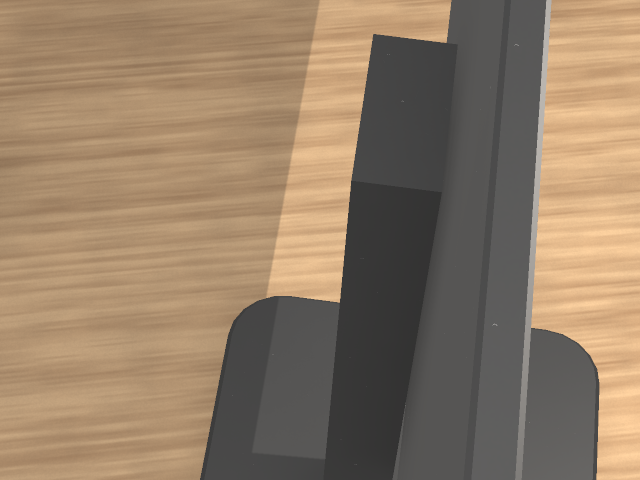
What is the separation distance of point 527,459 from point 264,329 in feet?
0.434

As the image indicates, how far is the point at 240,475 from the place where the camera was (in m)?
0.679

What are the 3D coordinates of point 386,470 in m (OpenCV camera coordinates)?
(0.024, 0.083, 0.568)

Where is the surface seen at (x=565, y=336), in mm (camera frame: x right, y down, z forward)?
(113, 44, 728)

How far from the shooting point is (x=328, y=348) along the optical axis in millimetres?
718

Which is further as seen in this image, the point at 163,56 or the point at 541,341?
the point at 163,56

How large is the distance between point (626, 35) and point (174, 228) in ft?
0.890

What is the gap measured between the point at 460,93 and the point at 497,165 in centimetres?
18.4

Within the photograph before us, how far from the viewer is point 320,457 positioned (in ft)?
2.249

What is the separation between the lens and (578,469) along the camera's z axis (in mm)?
687

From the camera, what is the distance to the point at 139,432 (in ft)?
2.297

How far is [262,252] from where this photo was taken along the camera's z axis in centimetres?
75.9

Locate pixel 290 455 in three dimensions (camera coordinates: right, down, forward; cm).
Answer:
(-1.3, 9.3, 68.5)

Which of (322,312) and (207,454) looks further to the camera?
(322,312)

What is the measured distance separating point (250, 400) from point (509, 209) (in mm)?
466

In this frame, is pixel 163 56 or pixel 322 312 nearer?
pixel 322 312

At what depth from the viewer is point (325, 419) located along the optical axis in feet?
2.285

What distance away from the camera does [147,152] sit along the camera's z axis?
79.1cm

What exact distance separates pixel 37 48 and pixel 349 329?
39.0 cm

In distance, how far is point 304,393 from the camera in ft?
2.308

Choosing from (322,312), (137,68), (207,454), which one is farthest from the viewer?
(137,68)

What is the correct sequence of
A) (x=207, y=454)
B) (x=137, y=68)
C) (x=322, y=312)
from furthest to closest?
(x=137, y=68)
(x=322, y=312)
(x=207, y=454)

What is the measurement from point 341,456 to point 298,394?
140 millimetres
